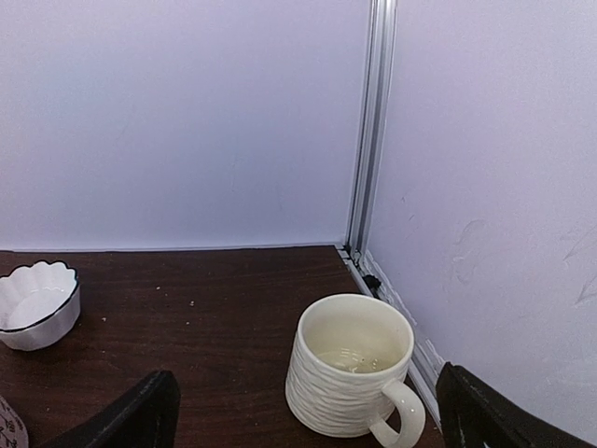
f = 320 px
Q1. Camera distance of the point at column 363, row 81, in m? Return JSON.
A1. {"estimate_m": 0.458}

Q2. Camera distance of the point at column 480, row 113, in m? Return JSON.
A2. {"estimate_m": 0.266}

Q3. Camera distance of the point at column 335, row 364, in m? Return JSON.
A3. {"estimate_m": 0.258}

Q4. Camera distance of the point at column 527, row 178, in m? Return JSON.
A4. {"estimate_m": 0.215}

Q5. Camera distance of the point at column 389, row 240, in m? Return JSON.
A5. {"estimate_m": 0.466}

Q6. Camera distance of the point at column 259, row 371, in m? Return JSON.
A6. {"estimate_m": 0.282}

